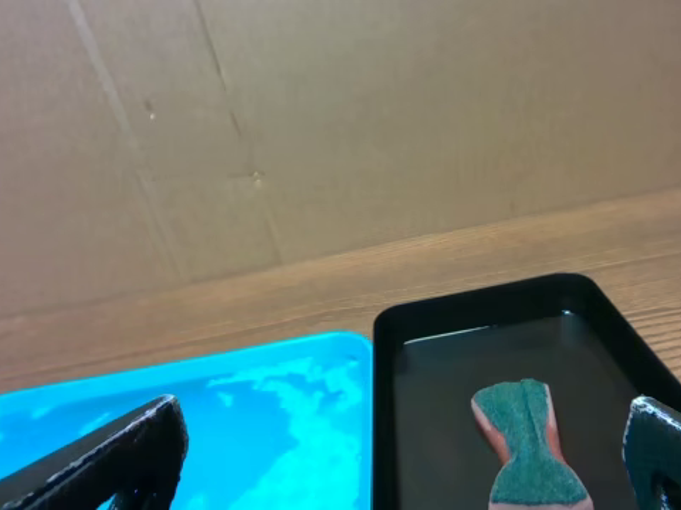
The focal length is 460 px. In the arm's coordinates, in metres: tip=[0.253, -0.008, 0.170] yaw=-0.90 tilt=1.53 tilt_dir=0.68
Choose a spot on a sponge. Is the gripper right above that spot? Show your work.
Sponge: pixel (538, 483)
Where the gripper would land: below the picture
Error right in the picture ≈ 0.042 m
Error up in the picture ≈ 0.092 m
Picture right, in the arm's axes = (cos(yaw), sin(yaw)) = (cos(-0.90), sin(-0.90)) = (0.622, -0.783)
Picture up, in the arm's axes = (-sin(yaw), cos(yaw)) = (0.783, 0.622)
Move = error right · picture right + error up · picture up = 0.042 · (0.622, -0.783) + 0.092 · (0.783, 0.622) = (0.098, 0.024) m
Goal = tip + move = (0.253, -0.008) + (0.098, 0.024) = (0.351, 0.016) m
Distance to move = √(0.098² + 0.024²) = 0.101 m
Lined up (within 0.02 m)? 0.101 ≥ 0.02, so no
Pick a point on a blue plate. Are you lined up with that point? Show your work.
Blue plate: pixel (275, 397)
Where the gripper would land: below the picture
Error right in the picture ≈ -0.147 m
Error up in the picture ≈ 0.223 m
Picture right, in the arm's axes = (cos(yaw), sin(yaw)) = (cos(-0.90), sin(-0.90)) = (0.622, -0.783)
Picture up, in the arm's axes = (-sin(yaw), cos(yaw)) = (0.783, 0.622)
Move = error right · picture right + error up · picture up = -0.147 · (0.622, -0.783) + 0.223 · (0.783, 0.622) = (0.083, 0.254) m
Goal = tip + move = (0.253, -0.008) + (0.083, 0.254) = (0.336, 0.246) m
Distance to move = √(0.083² + 0.254²) = 0.267 m
Lined up (within 0.02 m)? 0.267 ≥ 0.02, so no
